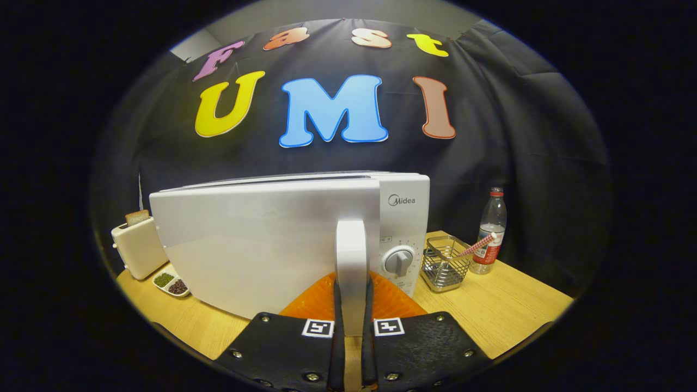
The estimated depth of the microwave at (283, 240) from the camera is 4.9 inches.
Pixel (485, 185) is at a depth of 21.6 inches.
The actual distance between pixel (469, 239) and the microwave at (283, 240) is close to 28.1 inches.
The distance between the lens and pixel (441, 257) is 10.3 inches.
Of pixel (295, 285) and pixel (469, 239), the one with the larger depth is pixel (469, 239).
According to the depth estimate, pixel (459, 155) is 21.1 inches from the camera.
